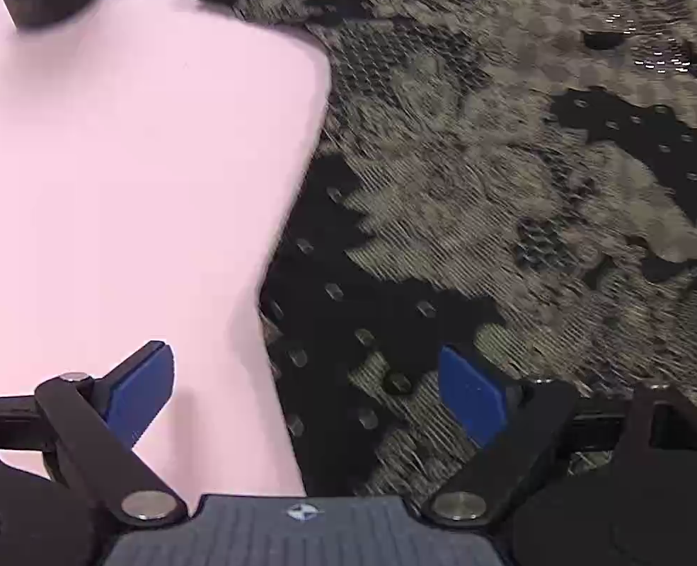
The surface at column 71, row 359 lies at roughly 7 inches from the camera.
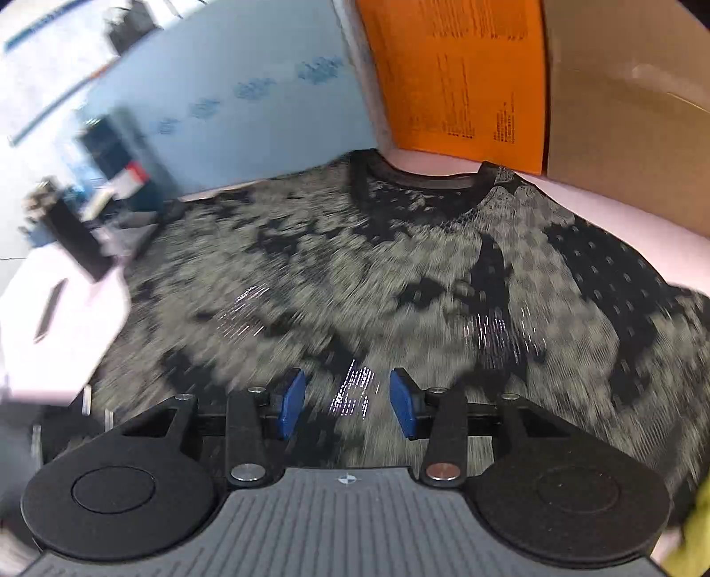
The surface at column 94, row 367 lies at roughly 13 inches from the camera.
